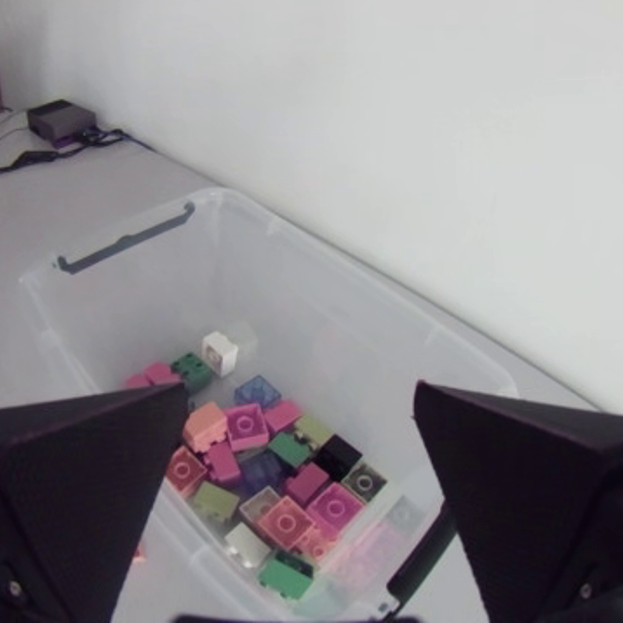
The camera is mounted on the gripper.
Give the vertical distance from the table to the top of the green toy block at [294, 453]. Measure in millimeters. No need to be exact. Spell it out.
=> Thirty-four millimetres
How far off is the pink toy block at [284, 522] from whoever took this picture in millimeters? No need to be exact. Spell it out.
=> Two hundred fifty-four millimetres
